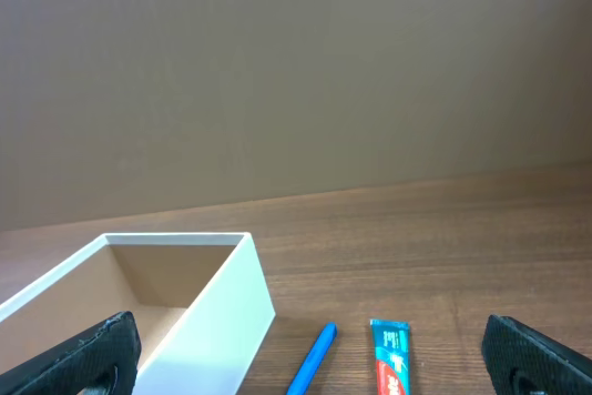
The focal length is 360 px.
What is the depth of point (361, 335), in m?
0.33
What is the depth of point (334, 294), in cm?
39.0
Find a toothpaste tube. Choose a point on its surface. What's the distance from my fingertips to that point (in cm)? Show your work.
Where the fingertips would meet: at (319, 330), depth ≈ 9.5 cm
Toothpaste tube: at (391, 332), depth ≈ 31.7 cm
Ahead = object depth − fingertip depth = 31.7 − 9.5 = 22.2 cm
Right of the fingertips ≈ 6.3 cm
Down from the fingertips ≈ 8.3 cm
Distance = √(ahead² + right² + down²) = √(22.2² + 6.3² + 8.3²) = 24.5 cm
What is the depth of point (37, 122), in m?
0.63
